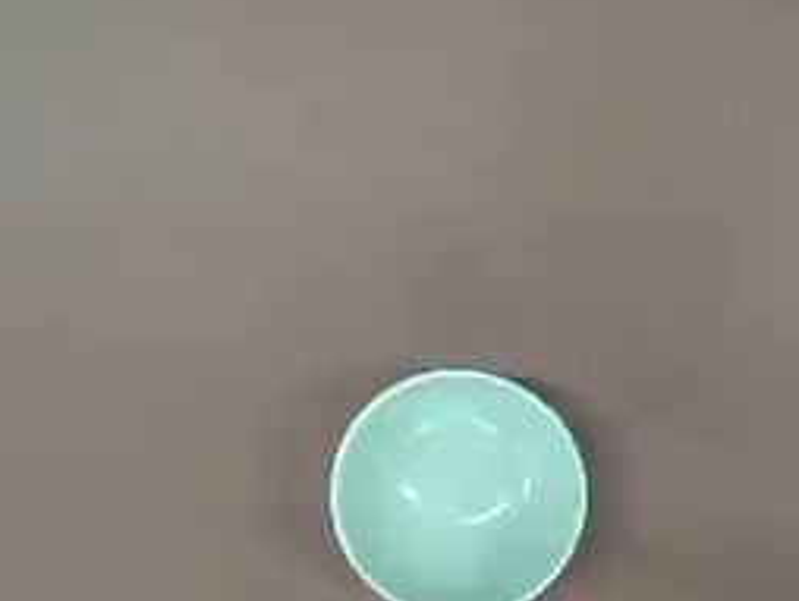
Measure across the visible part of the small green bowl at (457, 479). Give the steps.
Physical span: about 12.7 cm
Edge pixels: (331, 494), (586, 494)
Apparent span = 586 - 331 = 255 px
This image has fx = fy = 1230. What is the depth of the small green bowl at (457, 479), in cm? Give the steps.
Depth = focal length * physical span / apparent span = 1230 * 12.7 / 255 = 61.3 cm
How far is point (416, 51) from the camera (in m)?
0.599
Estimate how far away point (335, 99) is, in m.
0.603
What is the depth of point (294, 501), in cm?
63.2
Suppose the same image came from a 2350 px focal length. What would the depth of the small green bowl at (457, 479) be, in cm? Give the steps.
Depth = focal length * physical span / apparent span = 2350 * 12.7 / 255 = 117.0 cm
